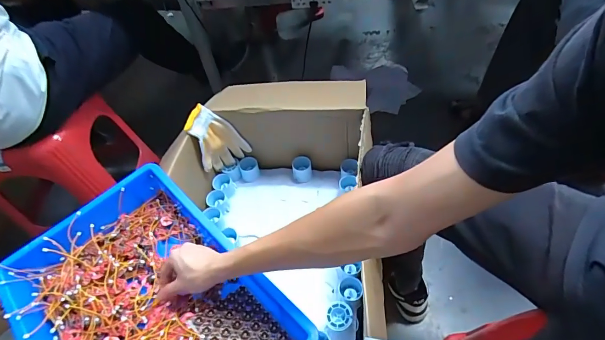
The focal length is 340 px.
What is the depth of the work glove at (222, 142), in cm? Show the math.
Edge pixels: (193, 109), (233, 165)
Real span ~ 17.6 cm
Span in pixels = sqrt((233 - 193)**2 + (165 - 109)**2) = 69 px
Depth = focal length * real span / span in pixels = 340 * 17.6 / 69 = 86.7 cm
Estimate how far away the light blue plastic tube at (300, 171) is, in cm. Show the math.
Edge pixels: (301, 155), (301, 183)
Real span ~ 7.6 cm
Span in pixels = 183 - 155 = 28 px
Depth = focal length * real span / span in pixels = 340 * 7.6 / 28 = 92.3 cm
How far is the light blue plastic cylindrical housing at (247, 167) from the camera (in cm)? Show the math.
Edge pixels: (246, 156), (252, 181)
Real span ~ 7.2 cm
Span in pixels = sqrt((252 - 246)**2 + (181 - 156)**2) = 26 px
Depth = focal length * real span / span in pixels = 340 * 7.2 / 26 = 94.2 cm
